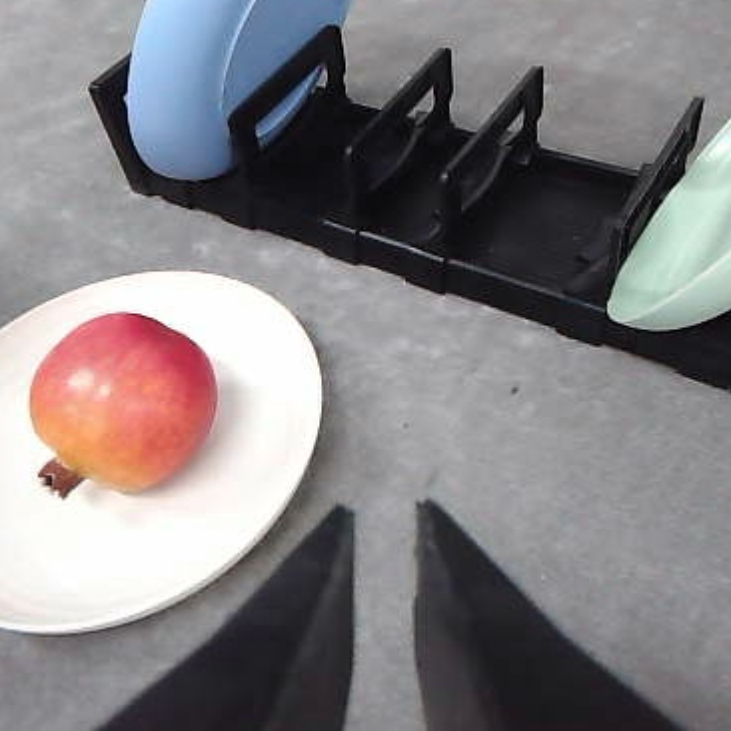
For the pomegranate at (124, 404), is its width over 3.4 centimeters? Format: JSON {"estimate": true}
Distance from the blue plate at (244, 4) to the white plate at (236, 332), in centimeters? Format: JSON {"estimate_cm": 16.4}
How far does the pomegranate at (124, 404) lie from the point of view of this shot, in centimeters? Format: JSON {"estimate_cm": 37.6}
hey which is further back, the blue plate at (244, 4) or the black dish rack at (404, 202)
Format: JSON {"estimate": "black dish rack"}
